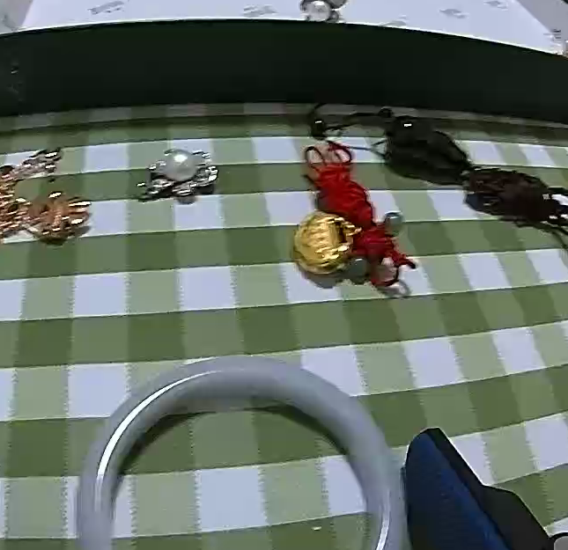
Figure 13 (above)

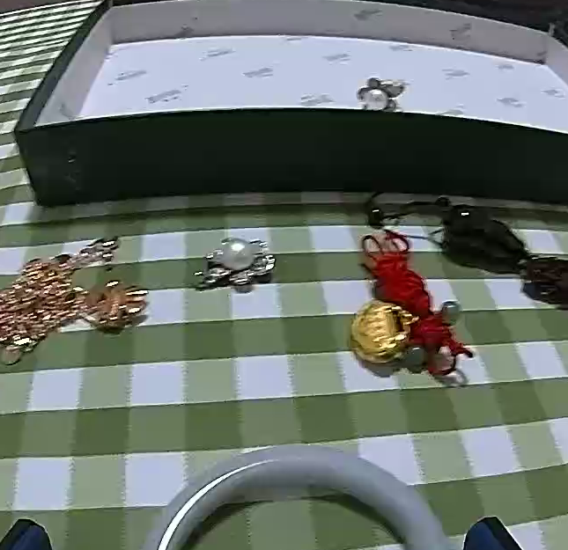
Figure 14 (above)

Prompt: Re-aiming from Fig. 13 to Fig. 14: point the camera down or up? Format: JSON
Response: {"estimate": "up"}

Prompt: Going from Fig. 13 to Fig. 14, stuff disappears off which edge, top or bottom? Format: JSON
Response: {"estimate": "bottom"}

